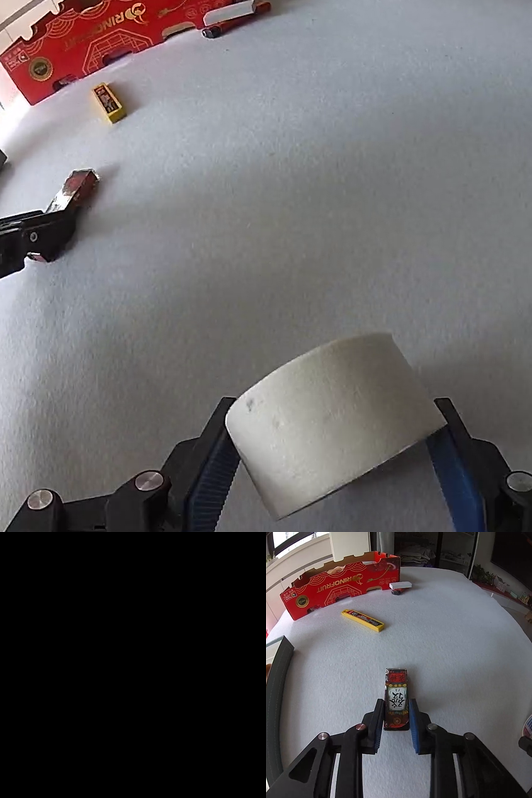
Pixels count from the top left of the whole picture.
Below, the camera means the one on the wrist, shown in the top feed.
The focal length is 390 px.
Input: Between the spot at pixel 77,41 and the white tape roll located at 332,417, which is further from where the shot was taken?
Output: The spot at pixel 77,41
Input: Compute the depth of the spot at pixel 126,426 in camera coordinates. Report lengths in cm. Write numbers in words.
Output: Fourteen centimetres
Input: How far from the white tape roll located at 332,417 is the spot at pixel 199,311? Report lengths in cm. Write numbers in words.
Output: Ten centimetres
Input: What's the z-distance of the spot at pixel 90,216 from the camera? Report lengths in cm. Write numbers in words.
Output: Twenty-two centimetres
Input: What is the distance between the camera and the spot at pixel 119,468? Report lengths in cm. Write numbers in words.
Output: Thirteen centimetres
